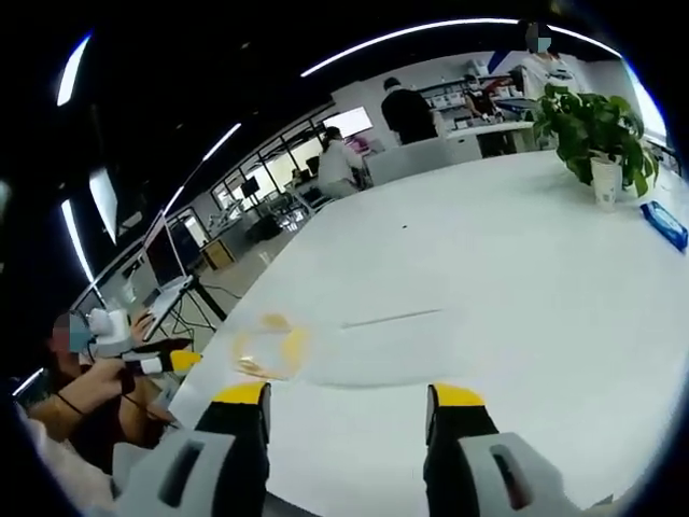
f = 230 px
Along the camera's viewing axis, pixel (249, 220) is 4.5 metres out.
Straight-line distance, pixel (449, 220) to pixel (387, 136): 3.9 metres.
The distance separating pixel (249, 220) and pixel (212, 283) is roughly 1.6 metres.
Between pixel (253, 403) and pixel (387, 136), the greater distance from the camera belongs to pixel (387, 136).
